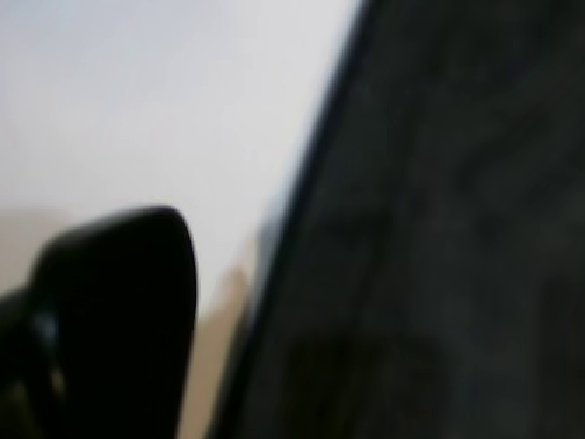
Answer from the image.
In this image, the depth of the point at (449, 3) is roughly 0.182 m.
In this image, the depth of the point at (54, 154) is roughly 0.182 m.
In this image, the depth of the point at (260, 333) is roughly 0.170 m.
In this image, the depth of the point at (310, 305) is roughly 0.165 m.
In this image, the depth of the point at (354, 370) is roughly 0.159 m.
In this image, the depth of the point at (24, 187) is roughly 0.182 m.
